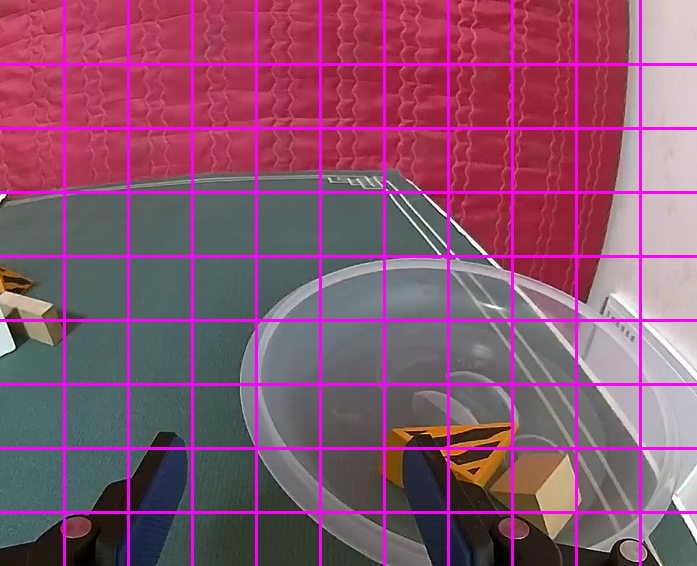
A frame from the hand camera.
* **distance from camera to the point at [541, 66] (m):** 0.670
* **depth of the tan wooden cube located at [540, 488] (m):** 0.156
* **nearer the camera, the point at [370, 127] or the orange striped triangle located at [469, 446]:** orange striped triangle located at [469, 446]
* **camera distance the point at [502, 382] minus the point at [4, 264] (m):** -0.105
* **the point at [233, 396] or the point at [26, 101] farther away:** point at [26, 101]
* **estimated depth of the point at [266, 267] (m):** 0.360
